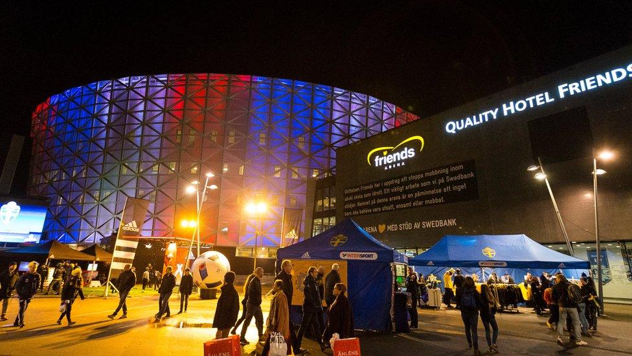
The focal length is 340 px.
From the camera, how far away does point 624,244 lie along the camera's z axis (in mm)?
17672

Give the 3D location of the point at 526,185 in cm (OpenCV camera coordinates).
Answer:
(1305, 44, 2098)

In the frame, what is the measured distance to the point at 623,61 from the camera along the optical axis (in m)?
18.8

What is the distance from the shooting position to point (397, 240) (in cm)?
2680

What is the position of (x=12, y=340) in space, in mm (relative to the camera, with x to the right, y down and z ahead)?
(-7226, 3856, 8047)

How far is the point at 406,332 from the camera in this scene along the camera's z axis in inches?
406

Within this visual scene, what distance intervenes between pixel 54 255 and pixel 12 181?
3745cm

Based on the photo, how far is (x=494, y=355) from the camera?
778cm

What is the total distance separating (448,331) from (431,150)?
57.6 ft

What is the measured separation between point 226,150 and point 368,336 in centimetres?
3469

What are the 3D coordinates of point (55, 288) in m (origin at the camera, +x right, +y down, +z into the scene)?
(-16.71, 7.10, 21.66)

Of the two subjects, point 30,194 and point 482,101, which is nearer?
point 482,101

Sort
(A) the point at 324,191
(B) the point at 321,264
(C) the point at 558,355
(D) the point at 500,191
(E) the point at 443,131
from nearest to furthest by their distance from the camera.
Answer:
(C) the point at 558,355 → (B) the point at 321,264 → (D) the point at 500,191 → (E) the point at 443,131 → (A) the point at 324,191

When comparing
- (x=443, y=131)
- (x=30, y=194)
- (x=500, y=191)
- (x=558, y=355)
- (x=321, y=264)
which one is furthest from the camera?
(x=30, y=194)

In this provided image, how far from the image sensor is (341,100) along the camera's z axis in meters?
45.6

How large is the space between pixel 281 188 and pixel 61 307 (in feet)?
104

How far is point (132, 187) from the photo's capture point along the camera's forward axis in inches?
1603

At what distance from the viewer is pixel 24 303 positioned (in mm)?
9750

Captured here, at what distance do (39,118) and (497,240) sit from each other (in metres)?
61.8

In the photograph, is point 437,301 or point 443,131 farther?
point 443,131

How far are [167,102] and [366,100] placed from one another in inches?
1037

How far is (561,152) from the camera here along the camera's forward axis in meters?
19.9
